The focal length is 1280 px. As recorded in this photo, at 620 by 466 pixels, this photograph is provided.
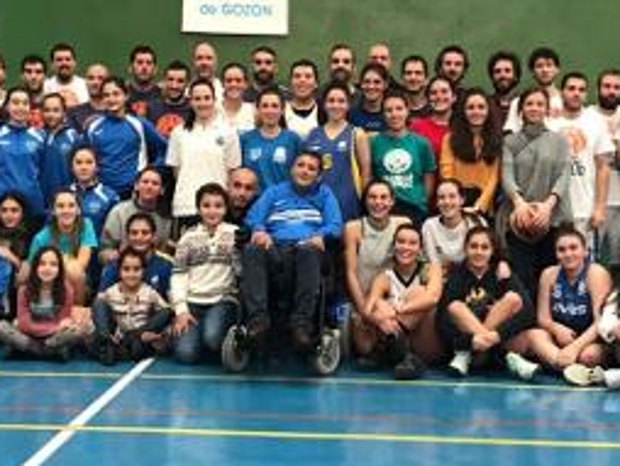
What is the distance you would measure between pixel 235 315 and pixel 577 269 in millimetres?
1959

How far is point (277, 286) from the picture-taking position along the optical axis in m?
7.30

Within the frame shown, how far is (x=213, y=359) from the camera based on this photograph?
7.51 metres

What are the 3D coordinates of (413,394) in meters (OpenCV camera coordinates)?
(0.54, 0.84, 6.63)

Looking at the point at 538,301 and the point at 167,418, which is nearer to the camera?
the point at 167,418

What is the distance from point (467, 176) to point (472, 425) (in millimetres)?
2358

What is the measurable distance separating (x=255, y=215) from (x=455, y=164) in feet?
4.24

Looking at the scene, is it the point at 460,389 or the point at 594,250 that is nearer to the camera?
the point at 460,389

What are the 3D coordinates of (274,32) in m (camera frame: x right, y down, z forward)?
(-0.30, -1.72, 10.97)

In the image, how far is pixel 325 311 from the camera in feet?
24.5

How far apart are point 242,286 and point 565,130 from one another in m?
2.38

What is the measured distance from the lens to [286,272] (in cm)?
725

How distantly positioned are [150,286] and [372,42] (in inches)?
165

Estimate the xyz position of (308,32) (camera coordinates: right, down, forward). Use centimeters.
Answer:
(-1, -172, 1100)

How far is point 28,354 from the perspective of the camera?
748cm

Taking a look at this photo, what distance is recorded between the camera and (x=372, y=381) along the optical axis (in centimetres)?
700

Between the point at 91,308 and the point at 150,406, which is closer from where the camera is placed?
the point at 150,406

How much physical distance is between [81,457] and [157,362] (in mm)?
2469

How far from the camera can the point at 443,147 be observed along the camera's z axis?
25.9ft

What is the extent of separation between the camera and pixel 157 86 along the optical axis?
9159mm

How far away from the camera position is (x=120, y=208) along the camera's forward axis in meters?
7.92
